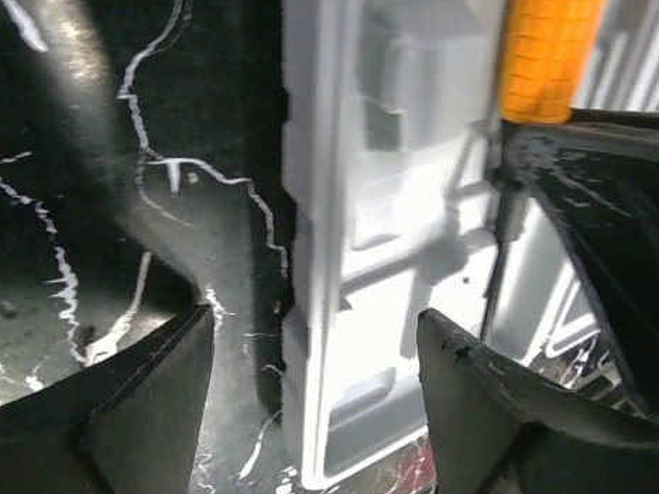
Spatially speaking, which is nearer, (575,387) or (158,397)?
(158,397)

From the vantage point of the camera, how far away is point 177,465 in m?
0.112

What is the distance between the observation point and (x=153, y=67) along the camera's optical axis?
0.109 metres

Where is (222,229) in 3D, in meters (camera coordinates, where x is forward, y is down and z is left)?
(0.141, -0.005, 0.028)

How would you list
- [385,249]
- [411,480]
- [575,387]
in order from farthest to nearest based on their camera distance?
[575,387]
[411,480]
[385,249]

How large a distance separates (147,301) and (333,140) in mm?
65

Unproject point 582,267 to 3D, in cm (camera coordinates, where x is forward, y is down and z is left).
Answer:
(14.5, 0.5, -6.6)

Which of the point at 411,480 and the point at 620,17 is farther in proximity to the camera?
the point at 411,480

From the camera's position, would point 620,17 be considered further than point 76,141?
Yes

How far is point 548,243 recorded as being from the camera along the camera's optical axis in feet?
0.656

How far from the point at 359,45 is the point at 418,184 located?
0.170ft

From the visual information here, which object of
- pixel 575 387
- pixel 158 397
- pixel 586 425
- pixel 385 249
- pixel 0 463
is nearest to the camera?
pixel 0 463

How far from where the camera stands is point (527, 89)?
0.150 metres

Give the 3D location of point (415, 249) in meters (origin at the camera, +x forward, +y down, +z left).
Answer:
(0.180, 0.001, -0.028)

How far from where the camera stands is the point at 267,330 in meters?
0.173

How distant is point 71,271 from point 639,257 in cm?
13.3

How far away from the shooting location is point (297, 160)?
0.126 meters

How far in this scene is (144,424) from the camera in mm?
91

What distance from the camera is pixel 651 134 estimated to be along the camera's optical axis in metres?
0.129

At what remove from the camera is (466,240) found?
7.09 inches

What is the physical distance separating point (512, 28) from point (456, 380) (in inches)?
3.73

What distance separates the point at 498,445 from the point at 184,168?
87mm

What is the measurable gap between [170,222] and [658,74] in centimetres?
15.7
